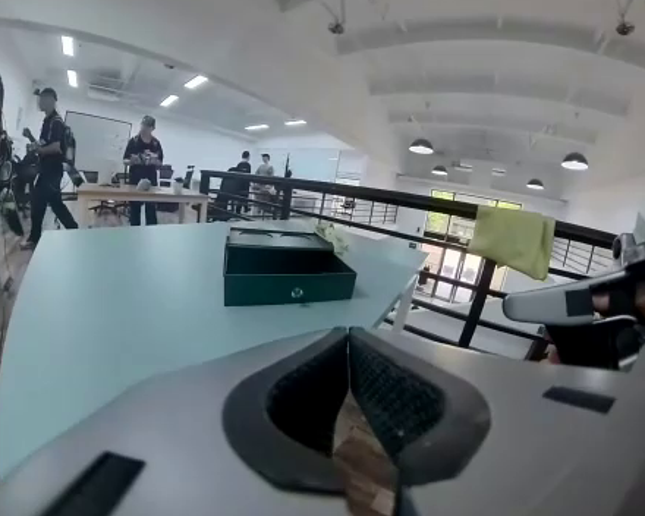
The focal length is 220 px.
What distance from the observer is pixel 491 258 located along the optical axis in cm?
86.8

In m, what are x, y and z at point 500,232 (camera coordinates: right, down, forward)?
(0.806, -0.093, 0.823)

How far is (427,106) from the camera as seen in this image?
385.1cm

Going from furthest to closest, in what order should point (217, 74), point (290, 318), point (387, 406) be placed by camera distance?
1. point (217, 74)
2. point (290, 318)
3. point (387, 406)

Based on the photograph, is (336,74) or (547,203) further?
(547,203)

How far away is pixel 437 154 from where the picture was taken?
208.53 inches

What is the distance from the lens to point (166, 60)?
152.7 cm

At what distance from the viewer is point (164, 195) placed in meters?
1.717

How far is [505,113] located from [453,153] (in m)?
1.908

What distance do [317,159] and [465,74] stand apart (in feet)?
12.560

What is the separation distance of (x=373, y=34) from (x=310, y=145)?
3238 mm

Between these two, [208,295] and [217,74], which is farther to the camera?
[217,74]

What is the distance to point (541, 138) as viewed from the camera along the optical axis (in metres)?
3.236

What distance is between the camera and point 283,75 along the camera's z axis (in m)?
2.498

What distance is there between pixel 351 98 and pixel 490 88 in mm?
2770

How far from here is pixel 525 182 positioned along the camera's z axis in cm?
432.9

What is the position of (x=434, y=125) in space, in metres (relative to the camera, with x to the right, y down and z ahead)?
(2.719, -3.193, 4.373)

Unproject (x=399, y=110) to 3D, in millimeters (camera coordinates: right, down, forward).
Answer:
(1844, -3565, 4447)

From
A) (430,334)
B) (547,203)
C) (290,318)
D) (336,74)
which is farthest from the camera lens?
(547,203)

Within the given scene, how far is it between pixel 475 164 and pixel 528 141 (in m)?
1.534

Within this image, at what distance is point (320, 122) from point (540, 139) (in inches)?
204.01

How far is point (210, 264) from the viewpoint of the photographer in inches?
19.35

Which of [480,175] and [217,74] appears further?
[480,175]
